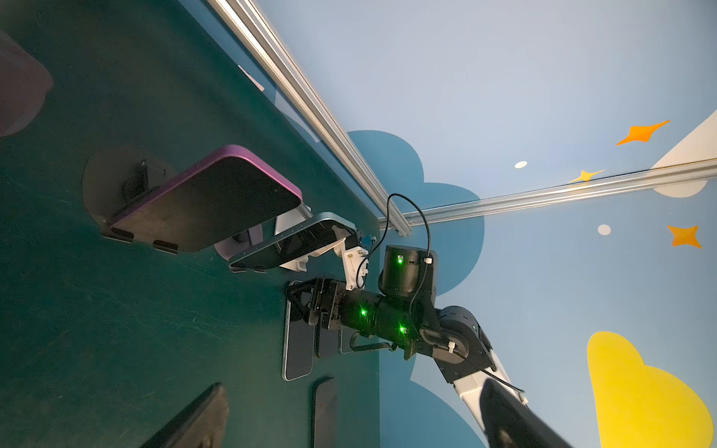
For the part of the black stand seen at x=116, y=182 to be kept by the crop, which half of the frame should be trimmed off, right or left? -> right
Suppose the purple-edged phone seen at x=217, y=194 was the goal and the gripper had been traveling to the left as the camera sees it. Has it overshot or stopped short? -> stopped short
Assuming identical actual sizes, which would cover fewer pixels: the grey-edged phone seen at x=295, y=240 or the purple-edged phone seen at x=217, y=194? -> the grey-edged phone
